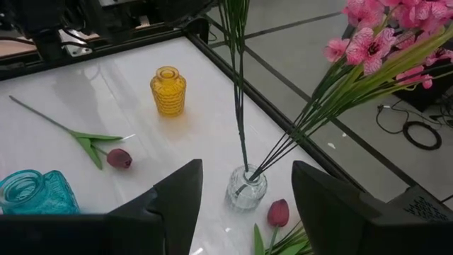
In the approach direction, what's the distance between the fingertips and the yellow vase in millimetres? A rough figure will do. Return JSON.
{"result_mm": 361}

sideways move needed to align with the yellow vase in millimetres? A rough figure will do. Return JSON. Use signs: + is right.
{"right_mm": -131}

